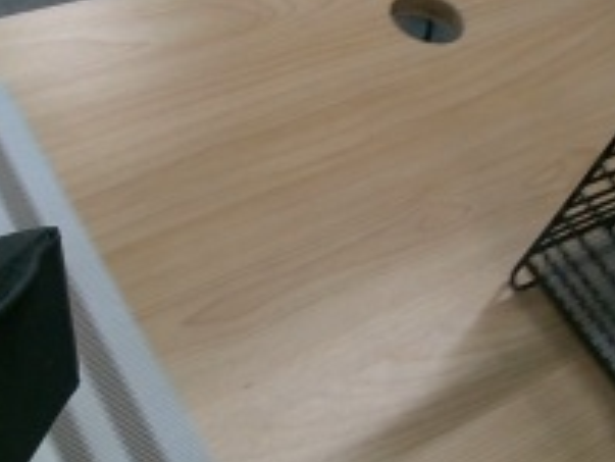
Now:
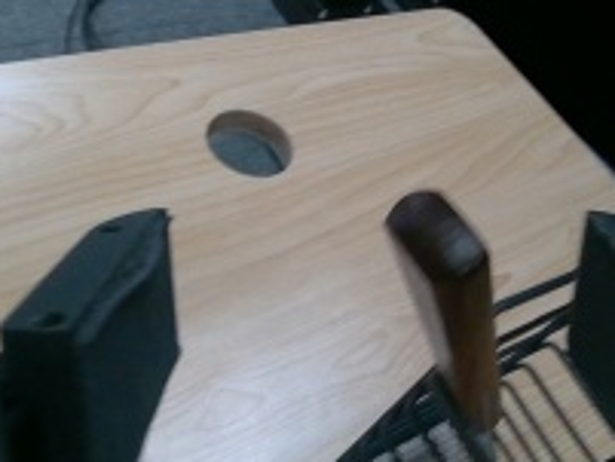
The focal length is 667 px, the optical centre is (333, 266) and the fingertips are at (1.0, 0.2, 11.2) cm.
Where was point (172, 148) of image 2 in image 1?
[364, 25]
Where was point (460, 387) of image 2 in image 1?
out of view
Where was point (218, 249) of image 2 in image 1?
[414, 99]
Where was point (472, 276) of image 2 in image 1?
out of view
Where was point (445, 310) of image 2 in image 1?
out of view
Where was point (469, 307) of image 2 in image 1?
out of view
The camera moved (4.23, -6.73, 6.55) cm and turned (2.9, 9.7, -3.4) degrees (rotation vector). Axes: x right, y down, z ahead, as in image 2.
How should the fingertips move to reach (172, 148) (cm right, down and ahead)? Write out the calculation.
Match in image 1: (364, 25)
Lens distortion: small
With the camera's turn undone = (364, 25) rotated by (-2.9, -9.7, 3.4) degrees = (264, 60)
Disparity in x = 264 - 172 = 92 px
Pixels from centre = 264 - 333 = -69 px
Depth = (focal length * move right - pixels from centre * move ahead) / disparity = (667 * 4.23 - (-69) * 6.55) / 92 = (2821.41 - (-451.95)) / 92 = 3273.36 / 92 = 35.6 cm
Right of the camera = (x - centre x) * depth / focal length = (172 - 333) * 35.6 / 667 = -8.6 cm
Down from the camera = (y - centre y) * depth / focal length = (148 - 266) * 35.6 / 667 = -6.3 cm
Offset = (right, down, depth) - fingertips = (-8.6, -6.3, 35.6) - (1.0, 0.2, 11.2) = (-9.6, -6.5, 24.4) cm
Between the fingers? no
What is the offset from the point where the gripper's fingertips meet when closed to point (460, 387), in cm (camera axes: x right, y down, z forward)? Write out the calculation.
Match in image 1: out of view, so can't triangulate
Estimated depth: about 13.8 cm
Right of the camera = (x - centre x) * depth / focal length = (460 - 333) * 13.8 / 667 = 2.6 cm
Down from the camera = (y - centre y) * depth / focal length = (387 - 266) * 13.8 / 667 = 2.5 cm
Offset = (right, down, depth) - fingertips = (2.6, 2.5, 13.8) - (1.0, 0.2, 11.2) = (1.6, 2.3, 2.6) cm
Between the fingers? no
